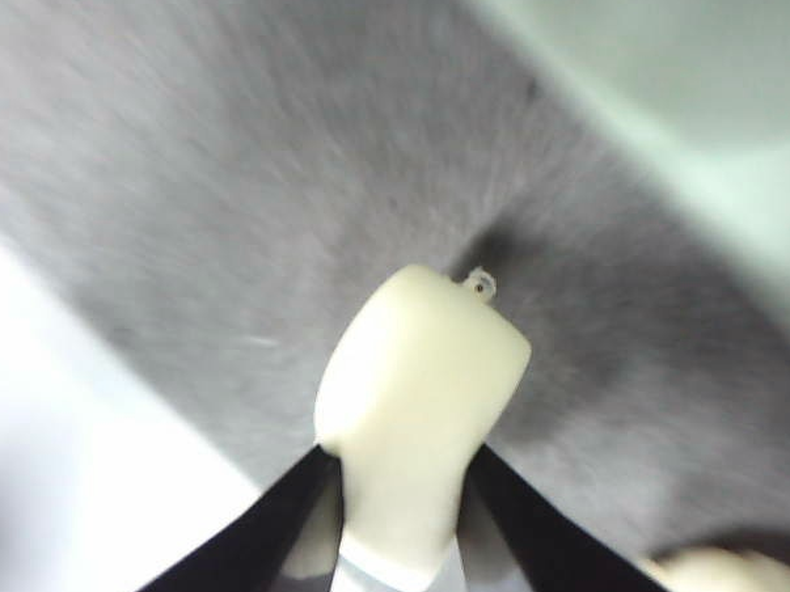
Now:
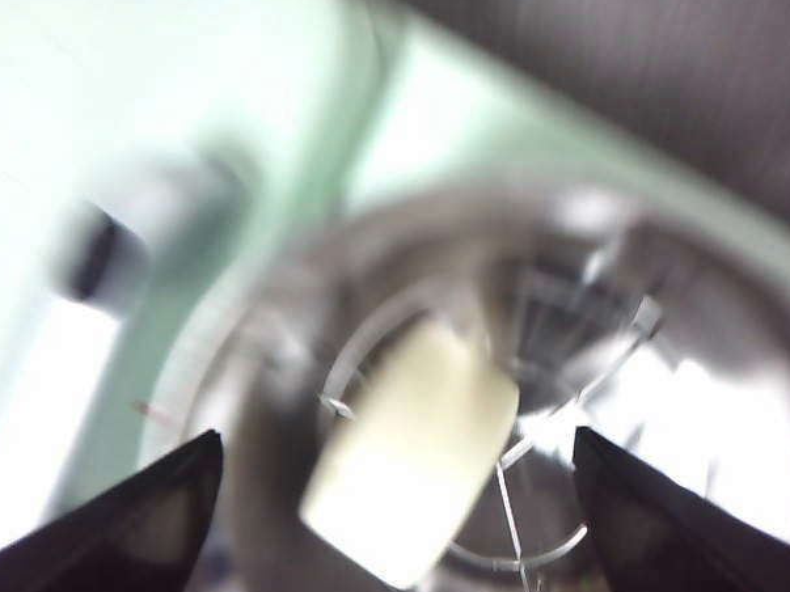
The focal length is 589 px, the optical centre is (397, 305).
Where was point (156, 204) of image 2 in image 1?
out of view
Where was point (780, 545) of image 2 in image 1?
on the gripper
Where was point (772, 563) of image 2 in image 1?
on the gripper
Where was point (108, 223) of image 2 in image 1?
out of view
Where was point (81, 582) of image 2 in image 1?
on the gripper
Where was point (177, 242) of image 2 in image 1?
out of view
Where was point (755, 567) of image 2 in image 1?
on the gripper
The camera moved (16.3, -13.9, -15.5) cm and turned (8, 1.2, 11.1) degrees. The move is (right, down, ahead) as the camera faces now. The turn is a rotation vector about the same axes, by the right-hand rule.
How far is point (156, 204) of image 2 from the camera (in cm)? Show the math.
Match in image 1: out of view, so can't triangulate
Depth: about 14.3 cm
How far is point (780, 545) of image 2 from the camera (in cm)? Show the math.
Match in image 1: it moves with the camera, so can't triangulate
Depth: about 7.7 cm
